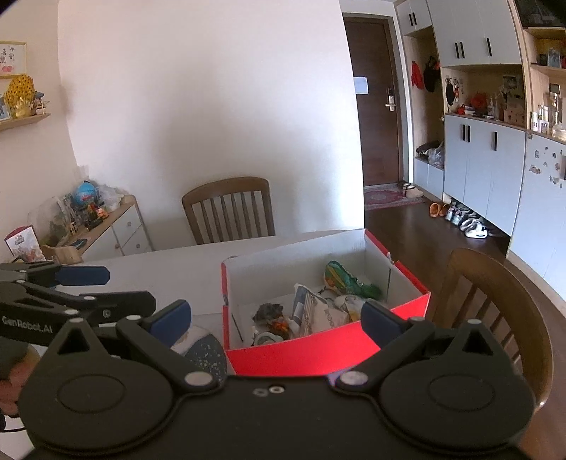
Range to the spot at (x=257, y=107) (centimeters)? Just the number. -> 117.9
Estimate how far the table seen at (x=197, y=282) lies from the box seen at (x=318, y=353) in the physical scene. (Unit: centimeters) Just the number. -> 38.7
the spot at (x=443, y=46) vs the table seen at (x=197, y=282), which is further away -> spot at (x=443, y=46)
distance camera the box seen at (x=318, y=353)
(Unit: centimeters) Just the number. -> 31.1
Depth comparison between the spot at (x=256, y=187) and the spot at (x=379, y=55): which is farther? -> spot at (x=379, y=55)
